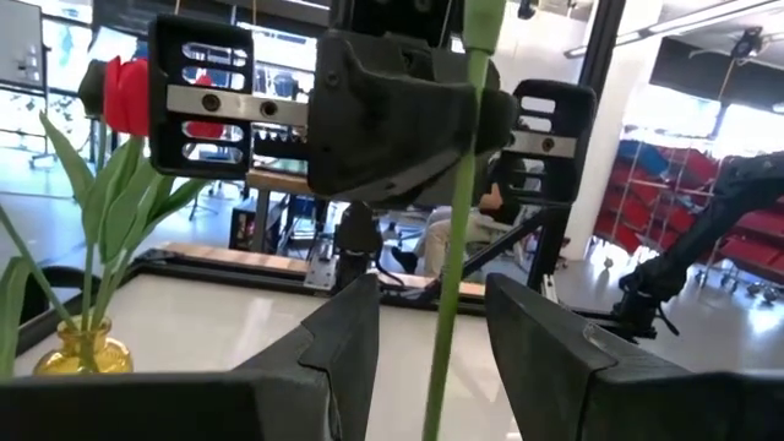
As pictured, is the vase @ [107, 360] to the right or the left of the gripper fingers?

Left.

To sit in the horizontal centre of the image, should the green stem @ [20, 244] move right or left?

Right.

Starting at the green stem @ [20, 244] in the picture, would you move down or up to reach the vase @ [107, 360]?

Down.

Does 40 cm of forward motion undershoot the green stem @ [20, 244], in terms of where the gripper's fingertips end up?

No.

